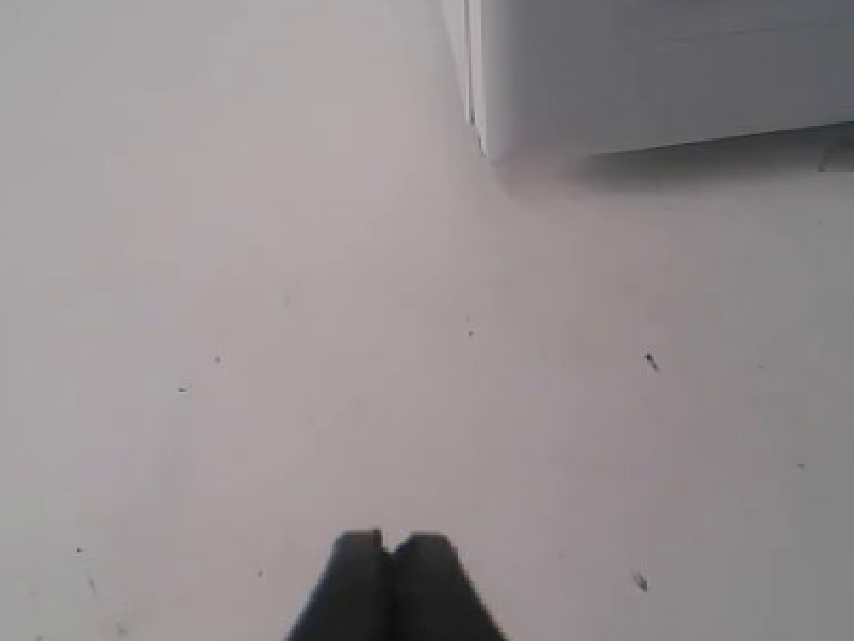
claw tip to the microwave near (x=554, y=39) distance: 25.0cm
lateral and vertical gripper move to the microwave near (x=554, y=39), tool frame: right: 5.3cm, up: 4.1cm
